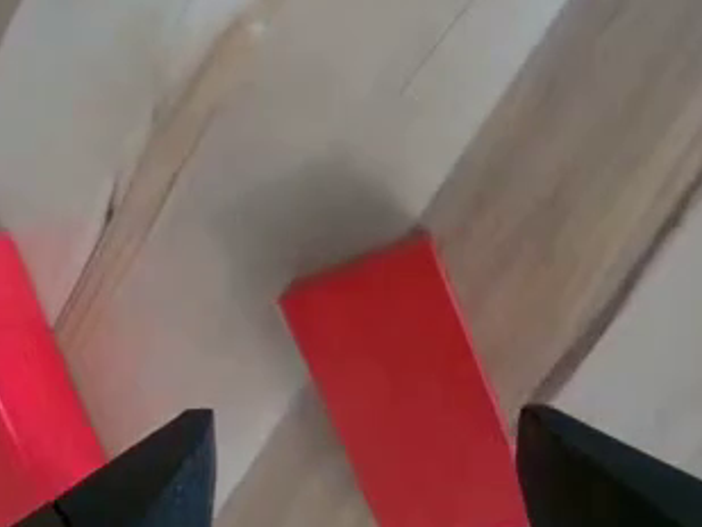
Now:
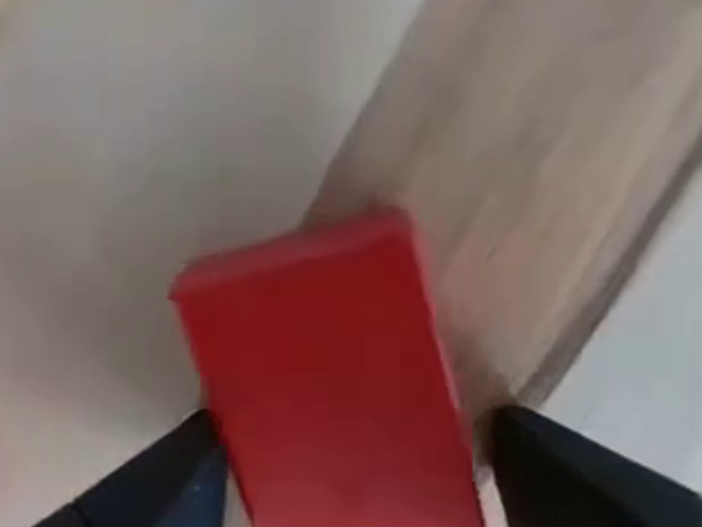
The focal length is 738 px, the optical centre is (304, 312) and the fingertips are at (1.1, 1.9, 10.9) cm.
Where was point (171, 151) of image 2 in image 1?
[313, 195]
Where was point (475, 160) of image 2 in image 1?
[522, 210]
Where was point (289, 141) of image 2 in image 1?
[395, 188]
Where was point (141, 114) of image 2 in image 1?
[298, 171]
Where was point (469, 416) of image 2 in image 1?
[500, 396]
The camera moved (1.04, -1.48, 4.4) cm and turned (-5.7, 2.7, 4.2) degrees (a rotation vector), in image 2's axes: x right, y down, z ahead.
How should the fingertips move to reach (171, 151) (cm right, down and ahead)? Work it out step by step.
In image 1: (313, 195)
Lens distortion: small
Without the rotation = (313, 195) rotated by (5.7, -2.7, -4.2) degrees = (267, 119)
Shift in x = 267 - 171 = 96 px
Pixels from centre = 267 - 304 = -37 px
Depth = (focal length * move right - pixels from centre * move ahead) / shift = (738 * 1.04 - (-37) * 4.4) / 96 = (767.52 - (-162.8)) / 96 = 930.32 / 96 = 9.7 cm
Right of the camera = (x - centre x) * depth / focal length = (171 - 304) * 9.7 / 738 = -1.7 cm
Down from the camera = (y - centre y) * depth / focal length = (151 - 312) * 9.7 / 738 = -2.1 cm
From the fingertips = (right, down, depth) - fingertips = (-1.7, -2.1, 9.7) - (1.1, 1.9, 10.9) = (-2.8, -4.0, -1.2) cm
If I closed now, would that point be between the fingertips? no
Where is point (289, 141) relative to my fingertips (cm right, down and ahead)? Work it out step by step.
In image 1: (395, 188)
Lens distortion: small
Without the rotation = (395, 188) rotated by (5.7, -2.7, -4.2) degrees = (349, 107)
Shift in x = 349 - 289 = 60 px
Pixels from centre = 349 - 304 = 45 px
Depth = (focal length * move right - pixels from centre * move ahead) / shift = (738 * 1.04 - 45 * 4.4) / 60 = (767.52 - 198) / 60 = 569.52 / 60 = 9.5 cm
Right of the camera = (x - centre x) * depth / focal length = (289 - 304) * 9.5 / 738 = -0.2 cm
Down from the camera = (y - centre y) * depth / focal length = (141 - 312) * 9.5 / 738 = -2.2 cm
From the fingertips = (right, down, depth) - fingertips = (-0.2, -2.2, 9.5) - (1.1, 1.9, 10.9) = (-1.3, -4.1, -1.4) cm
If I closed now, would that point be between the fingertips? no
